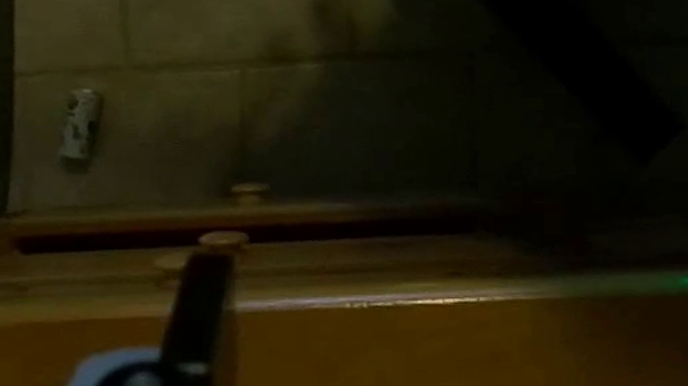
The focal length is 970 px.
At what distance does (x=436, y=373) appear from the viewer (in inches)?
17.96

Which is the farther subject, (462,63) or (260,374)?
(462,63)

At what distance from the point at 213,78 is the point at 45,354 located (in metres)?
0.884

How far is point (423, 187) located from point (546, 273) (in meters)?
0.838

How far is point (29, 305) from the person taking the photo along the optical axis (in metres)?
0.463

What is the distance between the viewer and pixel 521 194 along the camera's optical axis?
1.309m

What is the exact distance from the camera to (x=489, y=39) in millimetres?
1302

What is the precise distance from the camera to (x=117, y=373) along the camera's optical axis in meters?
0.117

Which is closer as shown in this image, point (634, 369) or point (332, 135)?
point (634, 369)

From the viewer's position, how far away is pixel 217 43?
1.305m

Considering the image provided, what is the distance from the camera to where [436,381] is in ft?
1.497

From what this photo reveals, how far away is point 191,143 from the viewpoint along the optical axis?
1.313 metres

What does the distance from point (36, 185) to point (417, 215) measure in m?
0.596

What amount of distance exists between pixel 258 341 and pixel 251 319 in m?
0.011

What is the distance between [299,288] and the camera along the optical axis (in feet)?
1.516

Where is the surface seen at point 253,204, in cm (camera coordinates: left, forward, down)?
(9.7, 102.8, 1.2)

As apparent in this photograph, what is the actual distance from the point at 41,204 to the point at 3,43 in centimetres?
22.3

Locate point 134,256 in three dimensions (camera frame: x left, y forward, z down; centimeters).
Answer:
(18.1, 83.6, 5.5)

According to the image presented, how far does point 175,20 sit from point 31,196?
0.311 meters

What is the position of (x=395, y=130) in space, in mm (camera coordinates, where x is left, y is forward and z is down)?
(-68, 1310, -84)
